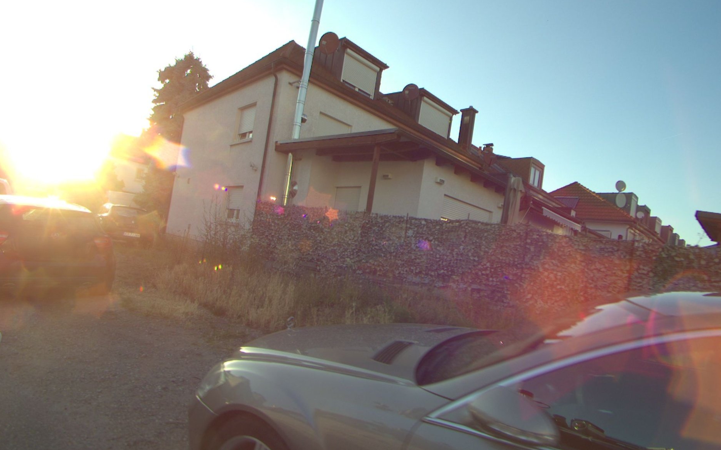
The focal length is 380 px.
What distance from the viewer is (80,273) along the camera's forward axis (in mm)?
5372

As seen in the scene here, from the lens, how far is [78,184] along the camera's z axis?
28.7 m

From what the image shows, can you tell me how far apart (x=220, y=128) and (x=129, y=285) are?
25.5ft

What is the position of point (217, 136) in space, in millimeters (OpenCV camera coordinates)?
(-5341, -3174, 14232)

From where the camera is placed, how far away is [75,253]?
5507mm

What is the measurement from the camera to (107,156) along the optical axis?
32.9 meters

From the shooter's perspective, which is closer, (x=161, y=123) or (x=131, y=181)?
(x=161, y=123)

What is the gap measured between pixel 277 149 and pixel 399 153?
4.18 m

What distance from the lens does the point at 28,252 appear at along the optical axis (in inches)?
200

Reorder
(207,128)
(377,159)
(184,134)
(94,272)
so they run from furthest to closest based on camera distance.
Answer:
(184,134) > (207,128) > (377,159) > (94,272)

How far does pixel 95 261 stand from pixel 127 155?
111 ft

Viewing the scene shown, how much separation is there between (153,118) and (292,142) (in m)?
14.1

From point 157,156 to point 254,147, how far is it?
10.9 meters

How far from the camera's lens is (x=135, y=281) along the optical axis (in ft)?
27.2

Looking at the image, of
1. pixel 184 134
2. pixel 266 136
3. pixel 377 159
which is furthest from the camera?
pixel 184 134

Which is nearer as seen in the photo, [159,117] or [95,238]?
[95,238]

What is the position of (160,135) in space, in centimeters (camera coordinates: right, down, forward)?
(-1076, -465, 2054)

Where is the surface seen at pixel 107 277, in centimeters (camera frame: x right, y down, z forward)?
(-384, 77, 573)

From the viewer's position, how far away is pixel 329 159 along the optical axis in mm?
10972

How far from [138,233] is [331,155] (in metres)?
7.75

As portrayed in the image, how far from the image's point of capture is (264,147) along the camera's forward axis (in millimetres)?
11464

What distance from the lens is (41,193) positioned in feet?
120

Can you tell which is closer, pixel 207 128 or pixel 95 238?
pixel 95 238
